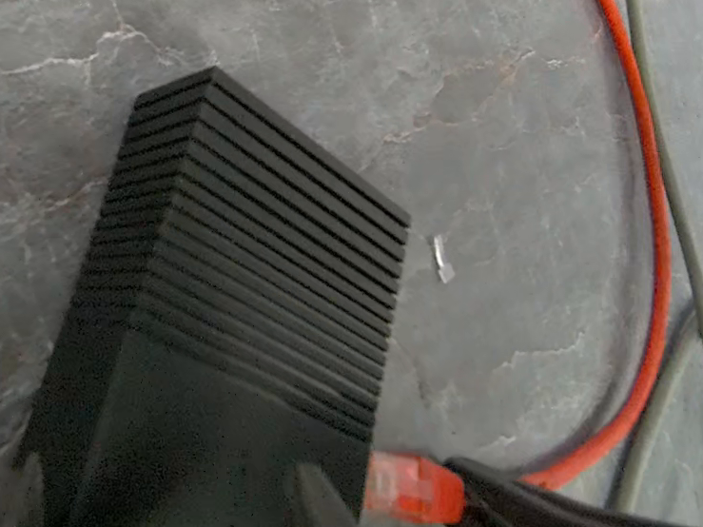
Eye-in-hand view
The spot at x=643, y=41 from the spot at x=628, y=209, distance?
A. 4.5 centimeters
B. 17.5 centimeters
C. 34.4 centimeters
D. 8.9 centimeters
D

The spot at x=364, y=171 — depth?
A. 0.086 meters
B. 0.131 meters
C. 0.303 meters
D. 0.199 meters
D

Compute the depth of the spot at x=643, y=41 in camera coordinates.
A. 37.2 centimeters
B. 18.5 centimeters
A

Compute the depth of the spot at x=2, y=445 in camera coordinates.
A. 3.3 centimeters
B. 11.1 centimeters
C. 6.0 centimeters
B

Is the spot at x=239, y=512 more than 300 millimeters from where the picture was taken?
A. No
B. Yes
A

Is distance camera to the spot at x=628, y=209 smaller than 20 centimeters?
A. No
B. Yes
A

